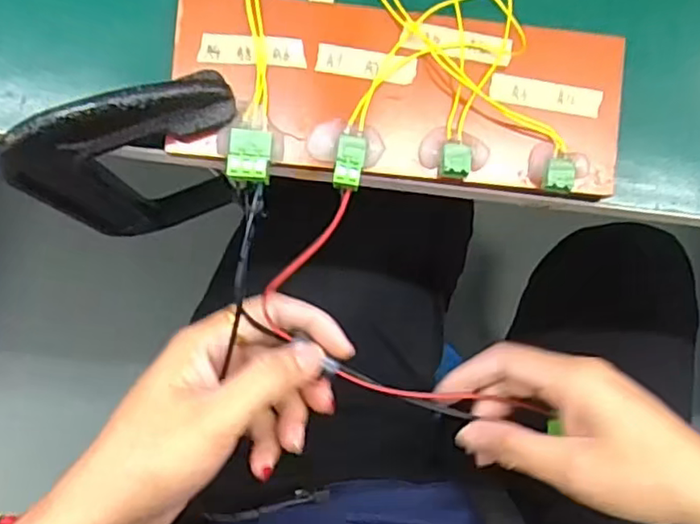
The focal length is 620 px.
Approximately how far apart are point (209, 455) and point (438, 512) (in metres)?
0.166

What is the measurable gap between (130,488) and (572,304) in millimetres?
435

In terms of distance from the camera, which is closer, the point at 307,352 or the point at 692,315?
the point at 307,352

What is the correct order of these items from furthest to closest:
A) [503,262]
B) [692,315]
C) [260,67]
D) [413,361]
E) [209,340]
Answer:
[503,262]
[692,315]
[413,361]
[209,340]
[260,67]

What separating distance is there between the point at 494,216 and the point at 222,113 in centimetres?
77.8

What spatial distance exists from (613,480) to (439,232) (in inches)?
9.56

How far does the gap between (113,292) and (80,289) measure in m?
0.047

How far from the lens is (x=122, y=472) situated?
0.267 meters

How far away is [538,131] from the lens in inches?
10.84

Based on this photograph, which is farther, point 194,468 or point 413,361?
point 413,361

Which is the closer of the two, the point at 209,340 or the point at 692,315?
the point at 209,340

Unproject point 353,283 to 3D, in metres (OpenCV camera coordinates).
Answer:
(0.002, 0.015, 0.425)

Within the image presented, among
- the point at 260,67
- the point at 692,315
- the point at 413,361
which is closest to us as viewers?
the point at 260,67

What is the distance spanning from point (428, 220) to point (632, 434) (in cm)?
23.6

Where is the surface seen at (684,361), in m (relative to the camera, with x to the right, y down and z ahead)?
(0.287, 0.085, 0.519)

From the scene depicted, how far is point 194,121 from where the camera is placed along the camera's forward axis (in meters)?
0.262

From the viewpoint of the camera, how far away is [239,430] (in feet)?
0.914

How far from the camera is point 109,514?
266mm

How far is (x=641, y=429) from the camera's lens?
0.284 m

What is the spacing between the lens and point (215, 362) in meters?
0.294

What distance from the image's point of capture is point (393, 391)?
0.340 metres

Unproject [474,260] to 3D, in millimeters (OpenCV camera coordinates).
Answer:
(203, -3, 1007)

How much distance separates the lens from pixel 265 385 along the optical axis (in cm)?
28.0
